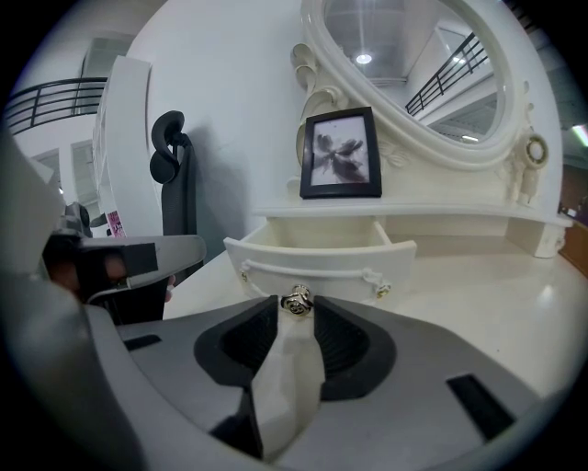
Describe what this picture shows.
A gripper reaches toward an open drawer of a white dressing table that has an ornate mirror and a black-framed picture on its shelf.
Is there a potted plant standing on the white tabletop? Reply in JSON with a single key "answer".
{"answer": "no"}
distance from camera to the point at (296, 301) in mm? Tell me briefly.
Somewhere near 101 mm.
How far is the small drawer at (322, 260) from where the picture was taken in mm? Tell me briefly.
About 102 mm from the camera.
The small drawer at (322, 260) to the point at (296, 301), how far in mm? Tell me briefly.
It's about 38 mm.
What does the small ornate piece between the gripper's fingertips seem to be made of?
It seems to be made of metal.
